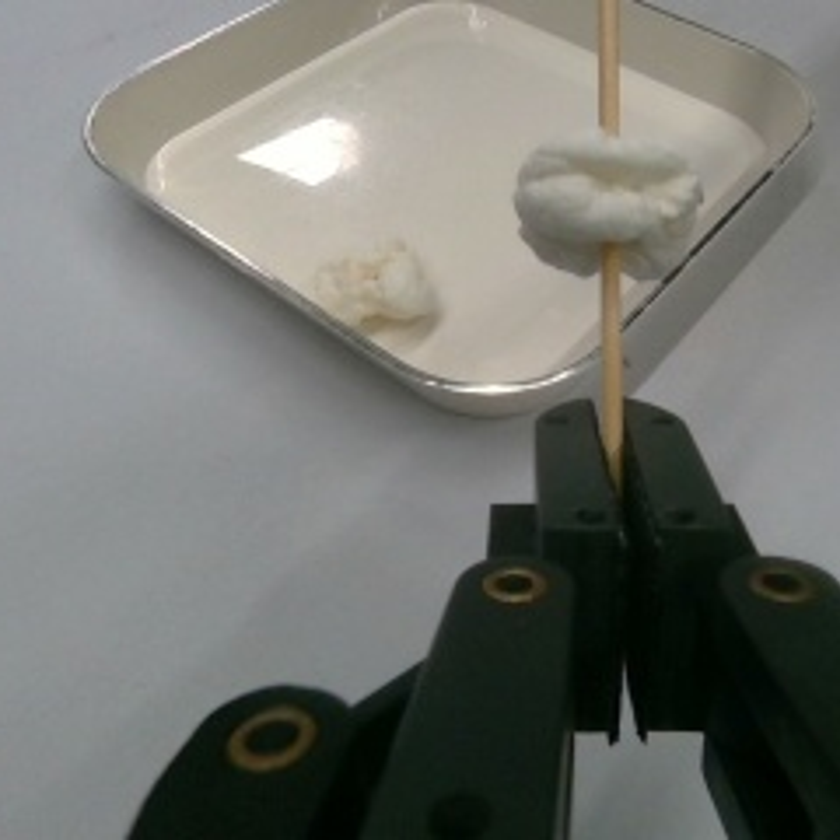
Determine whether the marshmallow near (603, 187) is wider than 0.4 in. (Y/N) Y
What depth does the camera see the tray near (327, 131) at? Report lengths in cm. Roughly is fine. 22 cm or so.
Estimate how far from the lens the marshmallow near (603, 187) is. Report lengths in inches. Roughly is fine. Maybe 4 in.
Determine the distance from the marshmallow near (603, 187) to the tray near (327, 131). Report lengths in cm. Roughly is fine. About 14 cm apart.
